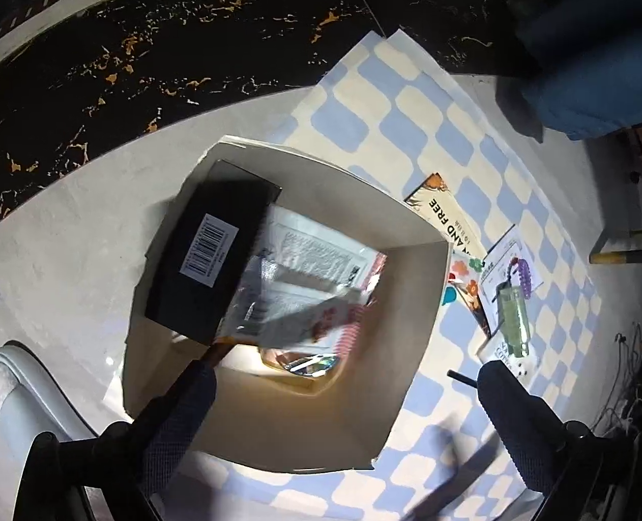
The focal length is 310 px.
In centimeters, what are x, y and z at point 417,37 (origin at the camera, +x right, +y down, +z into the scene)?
(15.8, -39.0, 43.3)

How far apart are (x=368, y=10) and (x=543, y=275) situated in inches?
23.38

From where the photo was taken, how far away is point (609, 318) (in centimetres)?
64.0

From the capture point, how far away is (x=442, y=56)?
0.45 metres

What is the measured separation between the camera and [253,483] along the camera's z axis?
0.36 m

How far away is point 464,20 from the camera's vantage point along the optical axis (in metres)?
0.47

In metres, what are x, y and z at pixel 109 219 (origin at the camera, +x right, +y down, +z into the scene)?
(-0.240, -0.048, 0.300)

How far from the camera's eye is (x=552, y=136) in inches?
21.84

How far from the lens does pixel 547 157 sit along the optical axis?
54.3cm

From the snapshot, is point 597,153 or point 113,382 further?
point 597,153

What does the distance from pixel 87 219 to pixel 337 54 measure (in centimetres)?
39.1

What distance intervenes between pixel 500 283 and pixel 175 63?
58.8 cm

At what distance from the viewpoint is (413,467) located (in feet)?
1.44

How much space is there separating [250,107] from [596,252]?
0.87 meters

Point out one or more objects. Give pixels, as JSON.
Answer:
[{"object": "box", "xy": [414, 316]}, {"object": "brush handle", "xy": [219, 355]}, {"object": "black carton", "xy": [211, 255]}]

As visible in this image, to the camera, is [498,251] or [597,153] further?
[597,153]

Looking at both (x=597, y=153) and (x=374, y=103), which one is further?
(x=597, y=153)

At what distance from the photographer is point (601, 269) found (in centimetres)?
61.4
